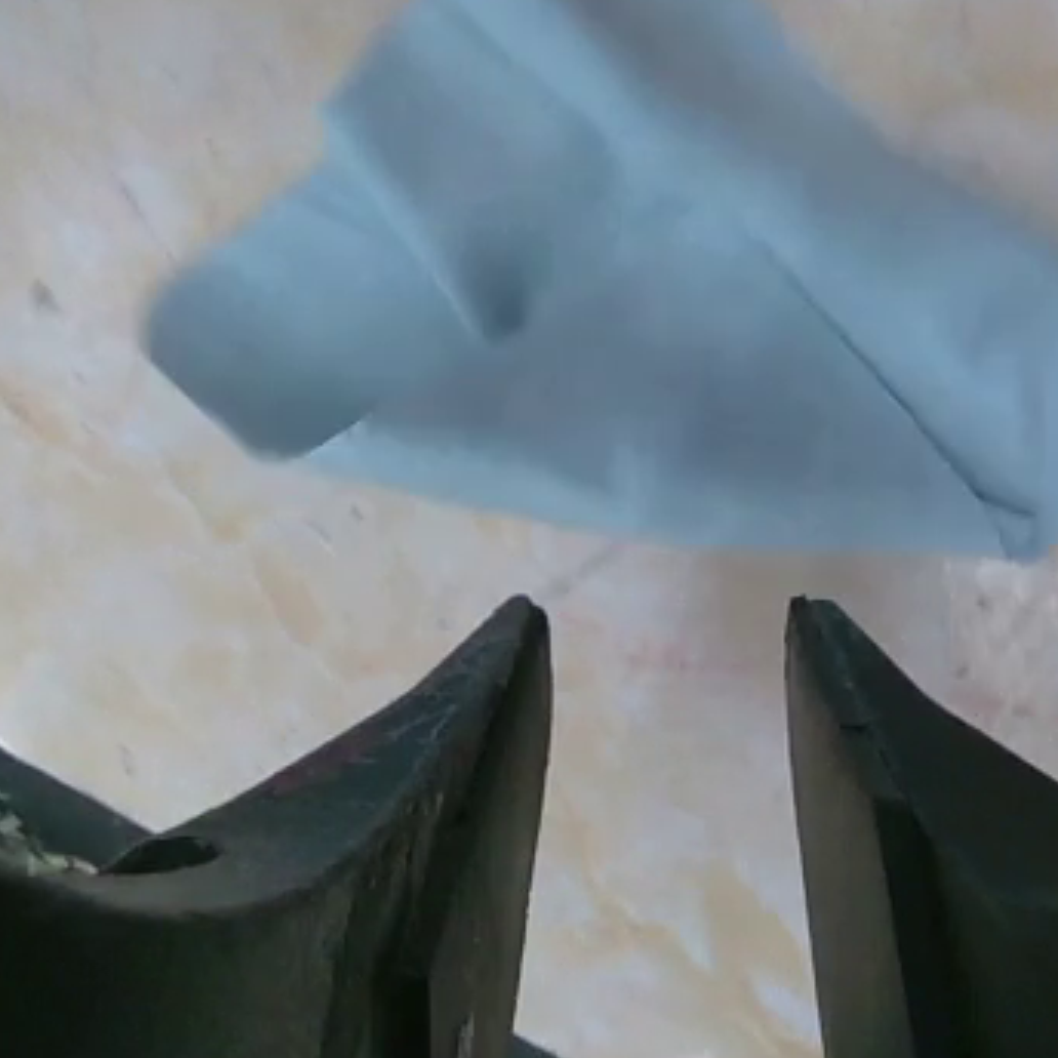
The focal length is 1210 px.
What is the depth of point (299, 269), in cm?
20.4
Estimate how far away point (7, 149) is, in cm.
20.6
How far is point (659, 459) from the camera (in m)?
0.203
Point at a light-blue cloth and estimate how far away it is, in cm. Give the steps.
Pixel: (598, 275)
Edge pixels: (349, 83), (881, 549)
Span in the image = √((881 − 349)² + (549 − 83)²) = 707 px
Actual span ≈ 11.7 cm
Distance = focal length × actual span ÷ span in the image = 1210 × 11.7 ÷ 707 = 20.0 cm
